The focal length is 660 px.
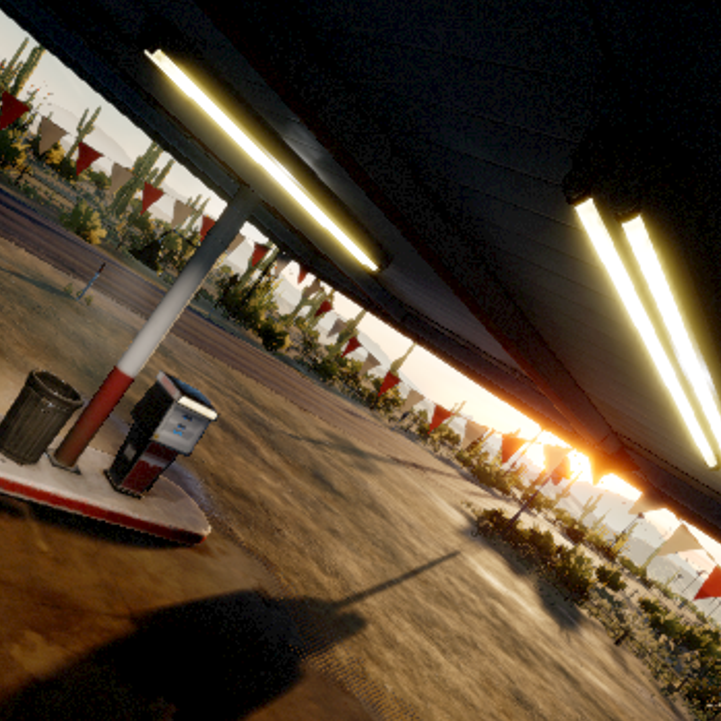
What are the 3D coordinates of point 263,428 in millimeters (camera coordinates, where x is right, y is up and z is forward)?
(-2660, -1882, 17372)

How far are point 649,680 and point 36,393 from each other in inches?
999

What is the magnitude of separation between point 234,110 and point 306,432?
16752mm

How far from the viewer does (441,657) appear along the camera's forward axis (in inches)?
451

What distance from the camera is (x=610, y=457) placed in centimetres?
744

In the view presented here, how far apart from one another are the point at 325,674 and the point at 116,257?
24.8 meters

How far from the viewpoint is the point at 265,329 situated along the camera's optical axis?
36578 millimetres

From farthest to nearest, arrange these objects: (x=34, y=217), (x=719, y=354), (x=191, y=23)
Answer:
(x=34, y=217)
(x=191, y=23)
(x=719, y=354)

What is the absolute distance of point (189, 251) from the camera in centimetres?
6483

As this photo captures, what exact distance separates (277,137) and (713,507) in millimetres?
5376

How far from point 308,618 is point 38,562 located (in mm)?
4494

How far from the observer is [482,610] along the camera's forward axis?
16424 mm

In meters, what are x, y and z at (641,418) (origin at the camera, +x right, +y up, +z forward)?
(2.23, -0.51, 5.68)

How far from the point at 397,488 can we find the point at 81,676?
19.5m

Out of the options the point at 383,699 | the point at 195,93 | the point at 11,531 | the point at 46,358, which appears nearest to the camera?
the point at 195,93

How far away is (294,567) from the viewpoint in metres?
10.5

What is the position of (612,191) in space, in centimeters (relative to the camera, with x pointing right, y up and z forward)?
(77, 51, 225)

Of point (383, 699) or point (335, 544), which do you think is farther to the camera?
point (335, 544)

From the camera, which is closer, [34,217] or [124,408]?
[124,408]

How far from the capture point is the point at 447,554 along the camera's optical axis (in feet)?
63.8

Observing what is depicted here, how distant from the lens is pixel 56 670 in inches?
183

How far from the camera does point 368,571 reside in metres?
13.1

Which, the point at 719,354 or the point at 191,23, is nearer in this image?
the point at 719,354
